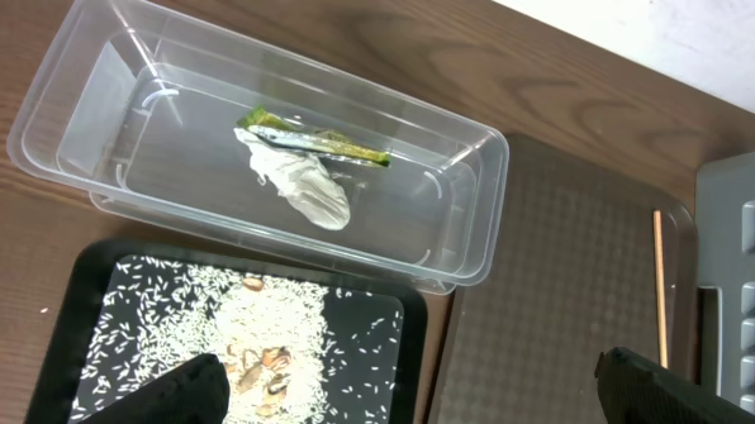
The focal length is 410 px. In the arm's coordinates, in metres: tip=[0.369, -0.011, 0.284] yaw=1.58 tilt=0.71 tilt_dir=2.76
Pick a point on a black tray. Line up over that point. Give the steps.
Black tray: pixel (57, 384)
Where the gripper would land: (304, 325)
Offset right in the picture ≈ -0.174 m
Offset up in the picture ≈ -0.042 m
Picture right, in the arm's axes = (cos(yaw), sin(yaw)) = (cos(1.58), sin(1.58)) = (-0.009, 1.000)
Picture up, in the arm's axes = (-sin(yaw), cos(yaw)) = (-1.000, -0.009)
Move = offset right × picture right + offset up × picture up = -0.174 × (-0.009, 1.000) + (-0.042) × (-1.000, -0.009) = (0.044, -0.174) m
Target = tip + move = (0.369, -0.011) + (0.044, -0.174) = (0.413, -0.185) m
Distance to move = √(0.044² + (-0.174)²) = 0.179 m
Lined up to begin with (within 0.02 m)? 0.179 ≥ 0.02, so no
